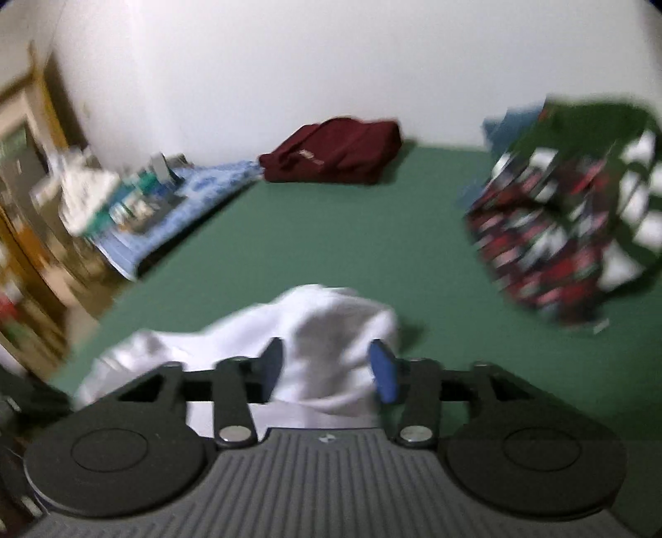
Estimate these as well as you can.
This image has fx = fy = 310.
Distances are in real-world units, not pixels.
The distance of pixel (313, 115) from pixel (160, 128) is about 71.8 cm.
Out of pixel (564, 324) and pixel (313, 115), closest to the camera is pixel (564, 324).
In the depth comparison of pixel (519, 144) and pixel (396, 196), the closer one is pixel (519, 144).
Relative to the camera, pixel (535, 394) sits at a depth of 6.5 cm.
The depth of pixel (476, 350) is 24.0 cm.
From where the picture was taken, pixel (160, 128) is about 98.3 cm away.
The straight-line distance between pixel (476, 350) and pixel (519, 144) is 29.6 cm.
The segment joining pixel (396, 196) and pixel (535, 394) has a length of 42.2 cm.
